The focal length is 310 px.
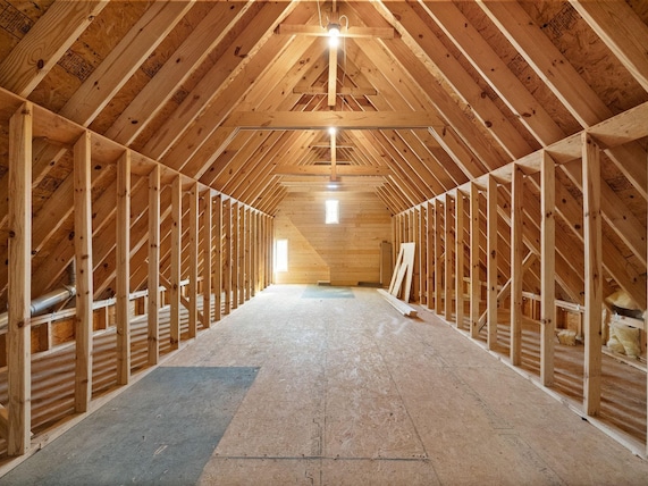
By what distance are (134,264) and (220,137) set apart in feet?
7.95

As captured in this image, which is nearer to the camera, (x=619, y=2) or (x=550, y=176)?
(x=619, y=2)

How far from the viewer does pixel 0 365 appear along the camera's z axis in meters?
3.40

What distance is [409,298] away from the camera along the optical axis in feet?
24.1

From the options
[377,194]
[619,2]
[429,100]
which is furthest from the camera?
[377,194]

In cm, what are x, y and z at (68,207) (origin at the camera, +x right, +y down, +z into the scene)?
(-234, -33, 289)

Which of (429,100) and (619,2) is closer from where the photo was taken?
(619,2)

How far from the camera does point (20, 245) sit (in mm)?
1872

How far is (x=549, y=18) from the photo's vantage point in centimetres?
222

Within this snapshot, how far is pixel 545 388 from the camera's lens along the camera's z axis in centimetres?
267

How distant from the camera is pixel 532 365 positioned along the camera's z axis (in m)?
3.24

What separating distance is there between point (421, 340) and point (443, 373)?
112 centimetres

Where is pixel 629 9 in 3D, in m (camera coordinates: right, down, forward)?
(1.83, -1.40, 1.78)

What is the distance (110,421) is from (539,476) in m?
2.81

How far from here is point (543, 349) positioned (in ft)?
8.89

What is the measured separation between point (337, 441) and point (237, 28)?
3.76m

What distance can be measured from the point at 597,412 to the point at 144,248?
5.42m

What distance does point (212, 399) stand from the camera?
259cm

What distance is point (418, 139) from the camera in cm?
488

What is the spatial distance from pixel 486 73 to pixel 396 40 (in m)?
1.28

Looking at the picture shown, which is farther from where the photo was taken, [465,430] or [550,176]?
[550,176]

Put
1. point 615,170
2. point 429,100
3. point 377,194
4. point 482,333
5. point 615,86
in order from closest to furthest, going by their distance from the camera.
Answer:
point 615,86
point 615,170
point 429,100
point 482,333
point 377,194

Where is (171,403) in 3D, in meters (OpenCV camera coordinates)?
(-1.23, 1.30, 2.53)
